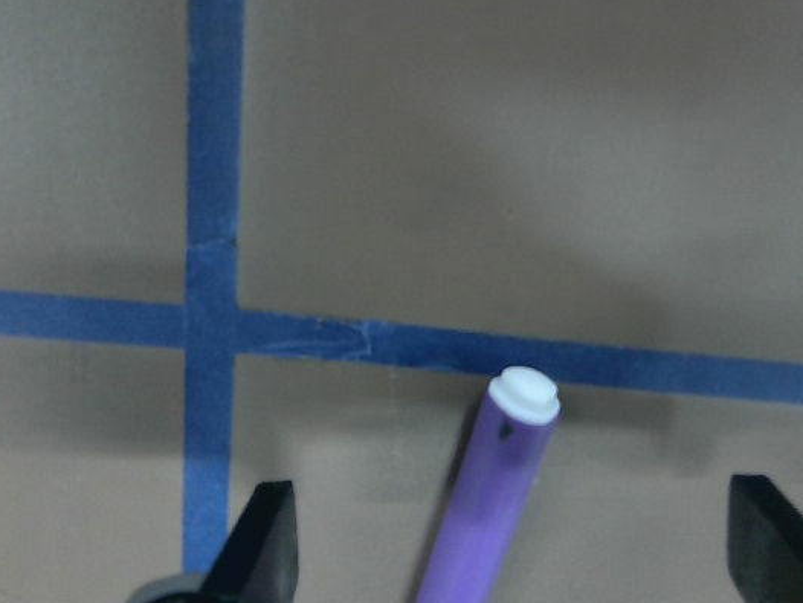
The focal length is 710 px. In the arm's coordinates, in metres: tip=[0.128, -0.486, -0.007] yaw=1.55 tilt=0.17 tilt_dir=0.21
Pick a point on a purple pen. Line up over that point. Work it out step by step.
Purple pen: pixel (518, 411)
Where the gripper would land: (507, 493)
Offset right in the picture ≈ 0.001 m
Offset up in the picture ≈ 0.027 m
Picture right, in the arm's axes = (cos(yaw), sin(yaw)) = (cos(1.55), sin(1.55)) = (0.021, 1.000)
Picture up, in the arm's axes = (-sin(yaw), cos(yaw)) = (-1.000, 0.021)
Move = offset right × picture right + offset up × picture up = 0.001 × (0.021, 1.000) + 0.027 × (-1.000, 0.021) = (-0.027, 0.002) m
New position = tip + move = (0.128, -0.486) + (-0.027, 0.002) = (0.101, -0.484) m
Length of the move = √((-0.027)² + 0.002²) = 0.027 m
Lined up to begin with (within 0.02 m)? 0.027 ≥ 0.02, so no
